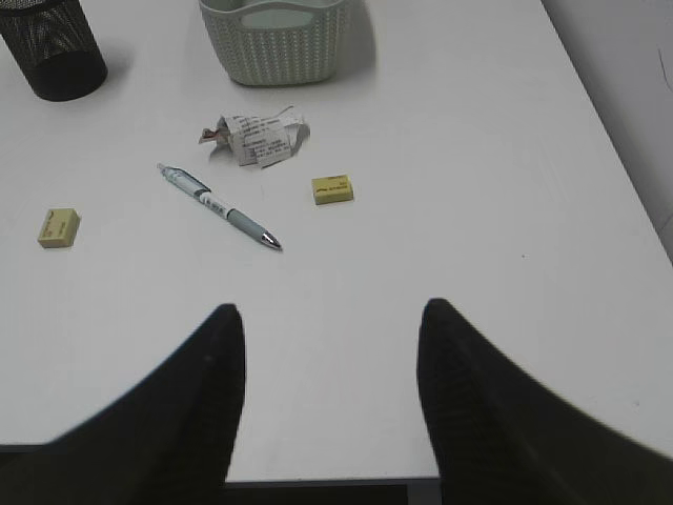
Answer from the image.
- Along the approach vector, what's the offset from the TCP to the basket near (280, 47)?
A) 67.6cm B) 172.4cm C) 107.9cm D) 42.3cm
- D
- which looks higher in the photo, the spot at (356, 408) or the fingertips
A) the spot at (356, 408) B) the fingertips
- B
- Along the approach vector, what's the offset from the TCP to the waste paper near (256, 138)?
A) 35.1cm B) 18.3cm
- A
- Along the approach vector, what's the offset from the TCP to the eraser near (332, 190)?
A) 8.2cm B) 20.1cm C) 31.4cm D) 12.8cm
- C
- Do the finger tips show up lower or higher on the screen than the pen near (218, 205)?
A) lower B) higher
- A
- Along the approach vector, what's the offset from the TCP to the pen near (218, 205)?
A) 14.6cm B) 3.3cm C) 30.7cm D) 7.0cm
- C
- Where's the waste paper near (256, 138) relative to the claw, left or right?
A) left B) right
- A
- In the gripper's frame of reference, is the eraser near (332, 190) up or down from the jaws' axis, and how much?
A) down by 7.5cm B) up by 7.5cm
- A
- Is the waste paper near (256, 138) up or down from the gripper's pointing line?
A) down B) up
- A
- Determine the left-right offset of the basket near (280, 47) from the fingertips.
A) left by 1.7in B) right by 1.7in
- A
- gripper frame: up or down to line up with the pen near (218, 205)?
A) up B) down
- B
